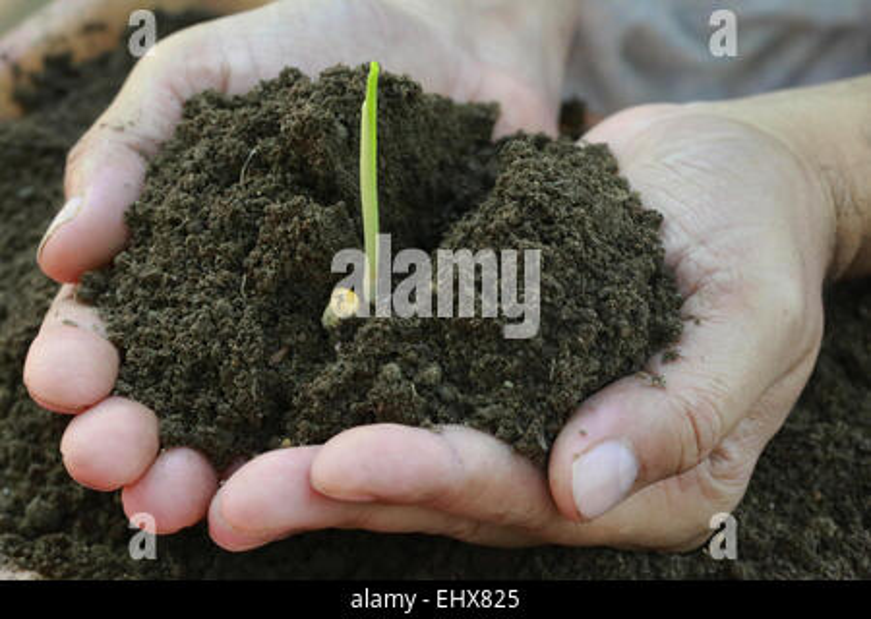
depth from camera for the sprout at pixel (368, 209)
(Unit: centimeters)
Roughly 26.4 cm from the viewpoint.
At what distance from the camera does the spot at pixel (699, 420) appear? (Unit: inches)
Roughly 10.1 in.
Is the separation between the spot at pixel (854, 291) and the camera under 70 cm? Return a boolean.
true
